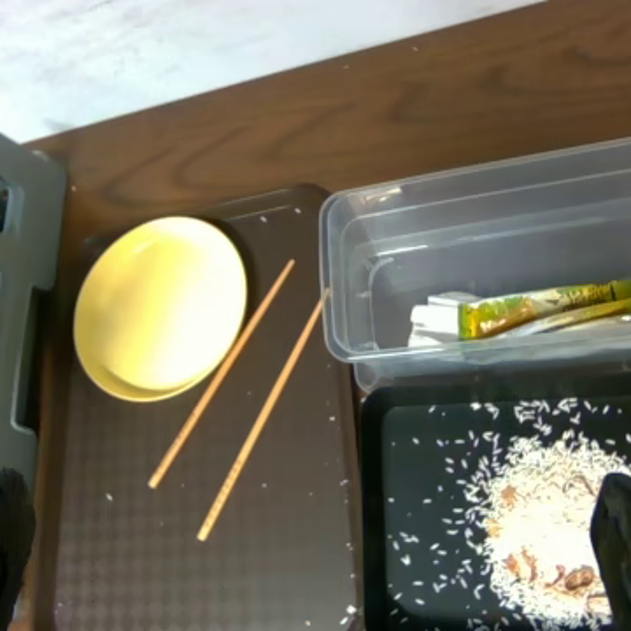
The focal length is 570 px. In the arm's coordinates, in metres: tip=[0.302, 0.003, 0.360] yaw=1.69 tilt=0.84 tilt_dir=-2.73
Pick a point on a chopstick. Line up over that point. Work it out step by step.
Chopstick: pixel (265, 304)
Spot straight below the gripper: (459, 531)
Offset right in the image ≈ -0.158 m
Offset up in the image ≈ 0.196 m
Image right, in the arm's axes = (cos(yaw), sin(yaw)) = (cos(1.69), sin(1.69)) = (-0.119, 0.993)
Image up, in the arm's axes = (-sin(yaw), cos(yaw)) = (-0.993, -0.119)
Move = offset right × image right + offset up × image up = -0.158 × (-0.119, 0.993) + 0.196 × (-0.993, -0.119) = (-0.176, -0.180) m
Target = tip + move = (0.302, 0.003) + (-0.176, -0.180) = (0.126, -0.177) m
Length of the move = √((-0.176)² + (-0.180)²) = 0.252 m
Lined up before the move (within 0.02 m)? 0.252 ≥ 0.02, so no
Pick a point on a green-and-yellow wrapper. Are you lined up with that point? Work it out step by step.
Green-and-yellow wrapper: pixel (491, 316)
Spot straight below the gripper: (459, 531)
Offset right in the image ≈ 0.038 m
Offset up in the image ≈ 0.152 m
Image right, in the arm's axes = (cos(yaw), sin(yaw)) = (cos(1.69), sin(1.69)) = (-0.119, 0.993)
Image up, in the arm's axes = (-sin(yaw), cos(yaw)) = (-0.993, -0.119)
Move = offset right × image right + offset up × image up = 0.038 × (-0.119, 0.993) + 0.152 × (-0.993, -0.119) = (-0.155, 0.020) m
Target = tip + move = (0.302, 0.003) + (-0.155, 0.020) = (0.147, 0.023) m
Length of the move = √((-0.155)² + 0.020²) = 0.156 m
Lined up (within 0.02 m)? 0.156 ≥ 0.02, so no
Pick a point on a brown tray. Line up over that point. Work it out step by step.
Brown tray: pixel (262, 579)
Spot straight below the gripper: (459, 531)
Offset right in the image ≈ -0.154 m
Offset up in the image ≈ -0.037 m
Image right, in the arm's axes = (cos(yaw), sin(yaw)) = (cos(1.69), sin(1.69)) = (-0.119, 0.993)
Image up, in the arm's axes = (-sin(yaw), cos(yaw)) = (-0.993, -0.119)
Move = offset right × image right + offset up × image up = -0.154 × (-0.119, 0.993) + (-0.037) × (-0.993, -0.119) = (0.055, -0.149) m
Target = tip + move = (0.302, 0.003) + (0.055, -0.149) = (0.357, -0.146) m
Length of the move = √(0.055² + (-0.149)²) = 0.159 m
Lined up before the move (within 0.02 m)? 0.159 ≥ 0.02, so no
